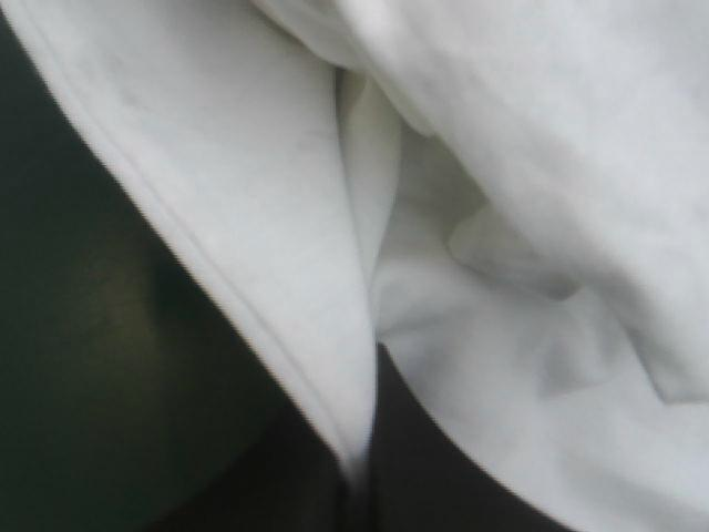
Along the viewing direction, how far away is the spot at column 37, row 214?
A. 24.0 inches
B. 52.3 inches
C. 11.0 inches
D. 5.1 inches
D
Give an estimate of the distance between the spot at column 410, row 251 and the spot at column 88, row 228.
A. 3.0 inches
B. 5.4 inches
A
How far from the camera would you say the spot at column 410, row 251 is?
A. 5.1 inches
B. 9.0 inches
A
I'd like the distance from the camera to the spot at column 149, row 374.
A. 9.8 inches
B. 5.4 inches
B
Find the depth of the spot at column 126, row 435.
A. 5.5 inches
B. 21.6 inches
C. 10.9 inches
A
